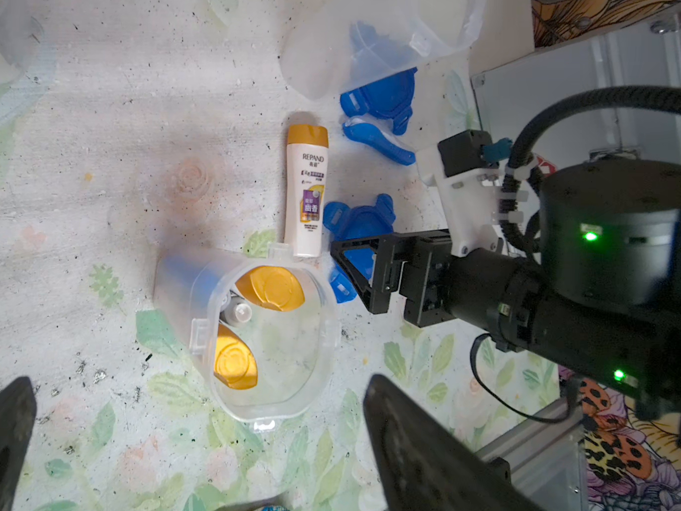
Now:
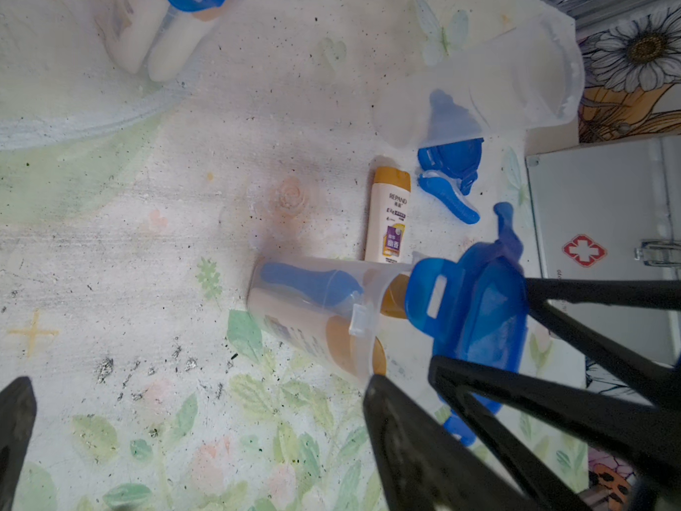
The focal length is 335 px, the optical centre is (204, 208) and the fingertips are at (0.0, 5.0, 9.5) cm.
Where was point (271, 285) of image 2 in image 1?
[173, 282]
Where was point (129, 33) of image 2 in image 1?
out of view
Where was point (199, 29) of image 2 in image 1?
out of view
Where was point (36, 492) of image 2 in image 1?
out of view
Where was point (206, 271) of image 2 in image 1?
[101, 279]
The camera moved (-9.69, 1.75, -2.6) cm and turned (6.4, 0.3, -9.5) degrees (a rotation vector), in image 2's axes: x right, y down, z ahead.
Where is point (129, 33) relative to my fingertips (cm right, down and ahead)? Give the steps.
In image 1: out of view, so can't triangulate
Depth ≈ 21.7 cm
Right of the camera ≈ -4.8 cm
Down from the camera ≈ -10.6 cm
From the fingertips = (right, down, depth) − fingertips = (-4.8, -10.6, 21.7) − (0.0, 5.0, 9.5) = (-4.8, -15.6, 12.2) cm
Is that point where the fingertips would close? no
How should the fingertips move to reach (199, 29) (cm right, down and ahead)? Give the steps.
In image 1: out of view, so can't triangulate
Depth ≈ 19.4 cm
Right of the camera ≈ -0.2 cm
Down from the camera ≈ -9.7 cm
From the fingertips = (right, down, depth) − fingertips = (-0.2, -9.7, 19.4) − (0.0, 5.0, 9.5) = (-0.2, -14.7, 9.9) cm
Is that point where the fingertips would close? no
